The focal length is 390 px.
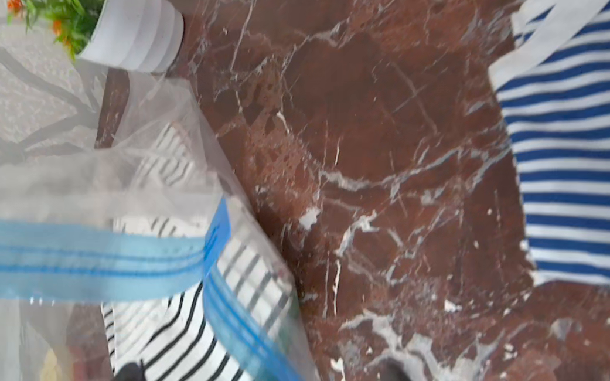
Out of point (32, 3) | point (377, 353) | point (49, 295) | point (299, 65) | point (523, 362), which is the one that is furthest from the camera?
point (32, 3)

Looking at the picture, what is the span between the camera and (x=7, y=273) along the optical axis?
14.1 centimetres

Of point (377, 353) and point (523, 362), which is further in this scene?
point (377, 353)

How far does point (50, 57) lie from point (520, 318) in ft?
2.752

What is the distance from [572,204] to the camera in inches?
7.54

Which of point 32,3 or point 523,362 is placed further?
point 32,3

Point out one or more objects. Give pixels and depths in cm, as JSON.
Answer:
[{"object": "black-and-white striped garment", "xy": [187, 343], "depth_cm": 34.3}]

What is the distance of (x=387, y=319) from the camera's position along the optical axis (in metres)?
0.269

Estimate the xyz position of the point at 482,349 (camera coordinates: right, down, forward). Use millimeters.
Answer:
(92, 77, 232)

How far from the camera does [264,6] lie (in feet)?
1.336

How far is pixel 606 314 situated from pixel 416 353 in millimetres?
95

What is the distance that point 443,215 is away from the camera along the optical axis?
0.255m

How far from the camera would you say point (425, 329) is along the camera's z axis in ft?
0.829

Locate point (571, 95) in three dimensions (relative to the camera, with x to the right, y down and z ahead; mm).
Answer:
(122, -42, 198)

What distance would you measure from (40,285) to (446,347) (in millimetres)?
211

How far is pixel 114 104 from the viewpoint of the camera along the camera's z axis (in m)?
0.662

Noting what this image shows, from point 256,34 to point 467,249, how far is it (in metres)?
0.289

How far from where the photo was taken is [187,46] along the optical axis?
1.676 ft
